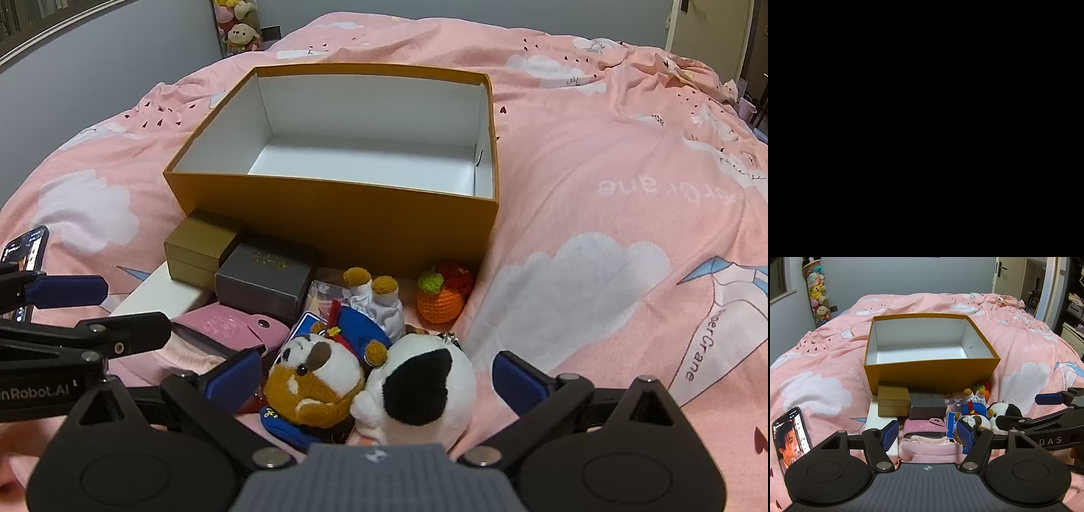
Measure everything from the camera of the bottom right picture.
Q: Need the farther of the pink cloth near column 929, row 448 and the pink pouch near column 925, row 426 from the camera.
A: the pink pouch
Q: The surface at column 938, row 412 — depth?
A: 11.1 inches
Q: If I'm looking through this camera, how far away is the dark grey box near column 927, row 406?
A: 10.7 inches
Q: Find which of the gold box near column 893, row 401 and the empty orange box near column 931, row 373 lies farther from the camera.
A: the empty orange box
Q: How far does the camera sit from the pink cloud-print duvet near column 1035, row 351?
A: 11.2 inches
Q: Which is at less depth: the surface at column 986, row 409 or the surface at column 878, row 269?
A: the surface at column 986, row 409
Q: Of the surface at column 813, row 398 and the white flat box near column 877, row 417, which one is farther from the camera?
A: the white flat box near column 877, row 417
